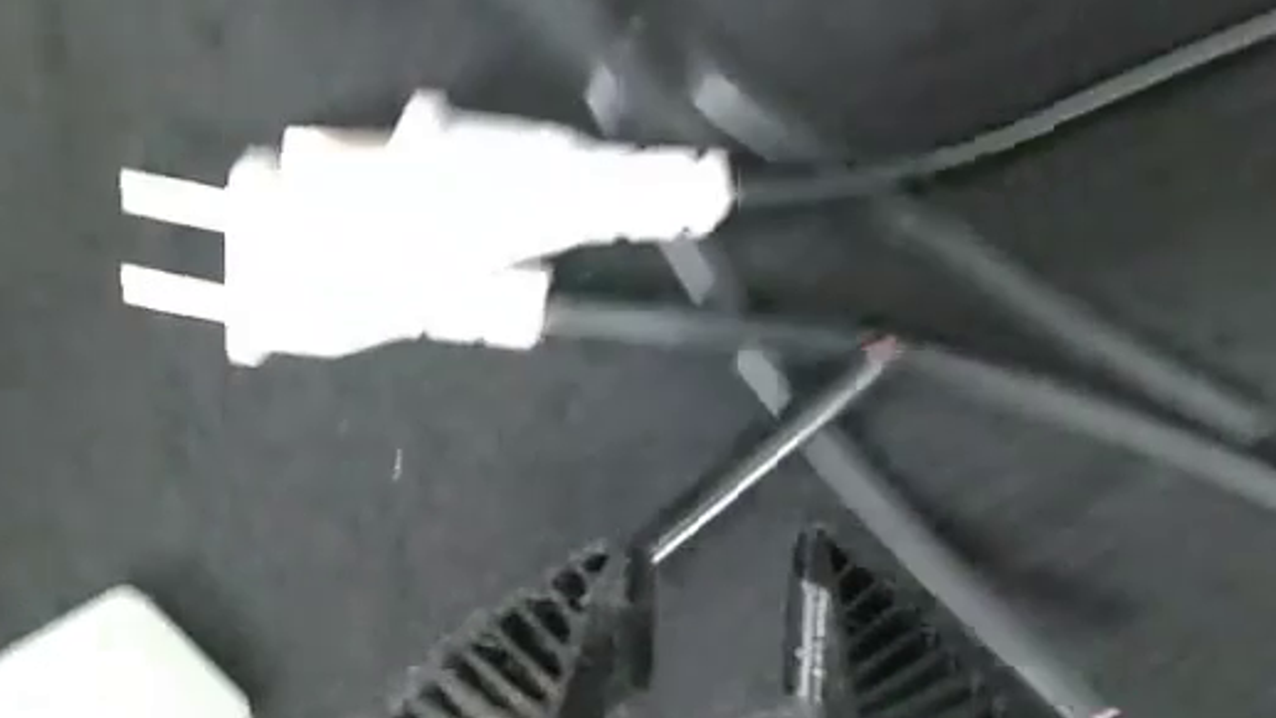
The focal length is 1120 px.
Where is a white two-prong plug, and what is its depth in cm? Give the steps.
Pixel: (420, 257)
Endpoints: (225, 236), (732, 204)
Size in the image = √((732 - 225)² + (236 - 204)²) = 508 px
True size ≈ 6.1 cm
Depth = focal length · true size / size in the image = 1120 · 6.1 / 508 = 13.4 cm
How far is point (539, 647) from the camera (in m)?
0.11
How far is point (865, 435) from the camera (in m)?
0.15
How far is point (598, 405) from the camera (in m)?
0.15
